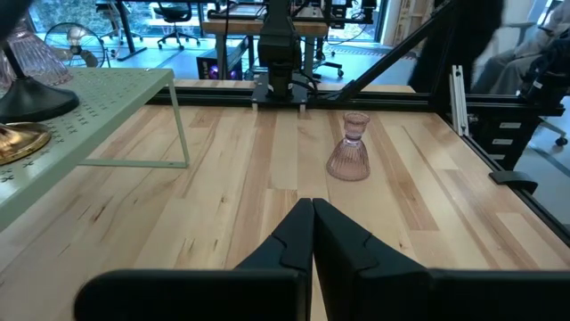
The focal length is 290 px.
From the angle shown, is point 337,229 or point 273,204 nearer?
point 337,229

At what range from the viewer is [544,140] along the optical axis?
7.955 ft

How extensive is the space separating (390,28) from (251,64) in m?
2.60

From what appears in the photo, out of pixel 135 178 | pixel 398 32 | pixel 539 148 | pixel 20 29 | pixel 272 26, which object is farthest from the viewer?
pixel 398 32

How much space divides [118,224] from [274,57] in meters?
0.43

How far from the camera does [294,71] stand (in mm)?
701

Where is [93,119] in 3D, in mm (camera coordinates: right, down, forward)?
(-179, -41, 264)

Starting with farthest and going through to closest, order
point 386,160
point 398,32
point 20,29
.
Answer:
point 398,32
point 386,160
point 20,29

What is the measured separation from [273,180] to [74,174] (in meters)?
0.32

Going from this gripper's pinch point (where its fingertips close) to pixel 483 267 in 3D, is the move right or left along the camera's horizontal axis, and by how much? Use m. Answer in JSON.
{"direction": "right", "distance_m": 0.210}

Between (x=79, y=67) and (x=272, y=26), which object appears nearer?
(x=79, y=67)

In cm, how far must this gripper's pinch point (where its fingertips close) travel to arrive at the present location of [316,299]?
21.4

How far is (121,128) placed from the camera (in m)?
0.58

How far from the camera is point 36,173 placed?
191 mm

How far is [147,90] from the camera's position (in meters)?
0.33

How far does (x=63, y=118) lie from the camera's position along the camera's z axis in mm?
266

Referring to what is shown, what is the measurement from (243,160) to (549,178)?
2384 millimetres

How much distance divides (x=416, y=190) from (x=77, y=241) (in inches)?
17.97

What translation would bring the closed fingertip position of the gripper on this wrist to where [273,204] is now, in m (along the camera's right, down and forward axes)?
(-0.028, 0.038, 0.292)

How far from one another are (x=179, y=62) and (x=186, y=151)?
11.999ft

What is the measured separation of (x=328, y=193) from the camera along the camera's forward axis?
1.386 feet

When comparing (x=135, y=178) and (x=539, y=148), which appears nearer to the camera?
(x=135, y=178)

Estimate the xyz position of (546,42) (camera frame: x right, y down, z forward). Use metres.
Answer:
(0.588, -0.274, 0.648)

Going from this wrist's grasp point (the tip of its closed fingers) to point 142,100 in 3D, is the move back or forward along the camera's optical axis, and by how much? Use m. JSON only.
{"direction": "forward", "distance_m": 0.208}

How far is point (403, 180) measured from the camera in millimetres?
453

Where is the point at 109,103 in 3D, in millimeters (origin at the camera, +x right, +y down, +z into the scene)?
(-182, -61, 294)

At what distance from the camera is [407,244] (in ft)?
1.14
